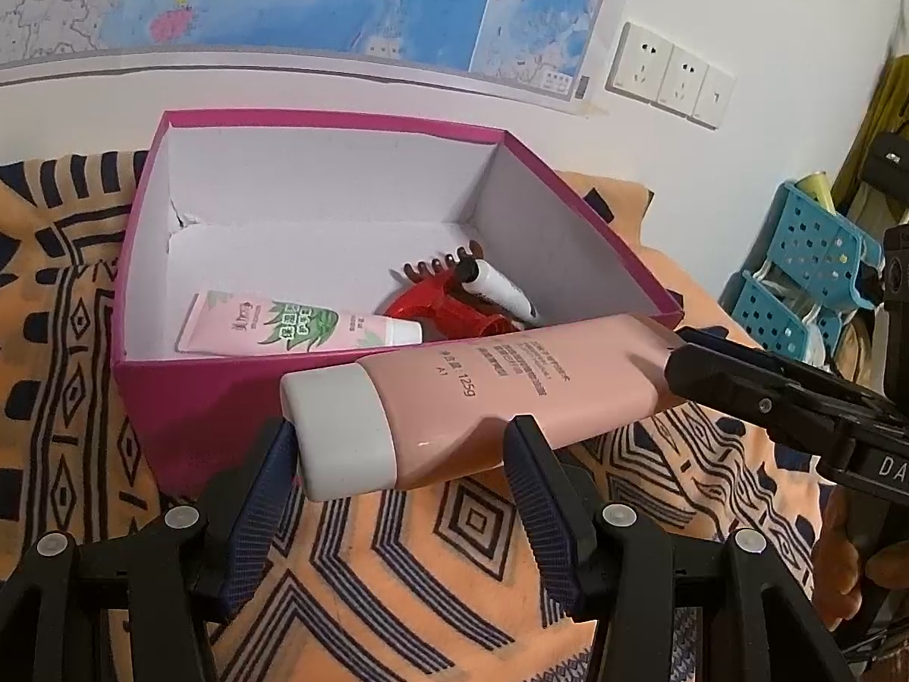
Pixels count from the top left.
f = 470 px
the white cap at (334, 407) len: 0.04 m
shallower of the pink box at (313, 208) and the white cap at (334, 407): the white cap
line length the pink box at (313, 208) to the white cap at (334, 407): 0.30 m
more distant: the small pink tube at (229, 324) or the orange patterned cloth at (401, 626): the small pink tube
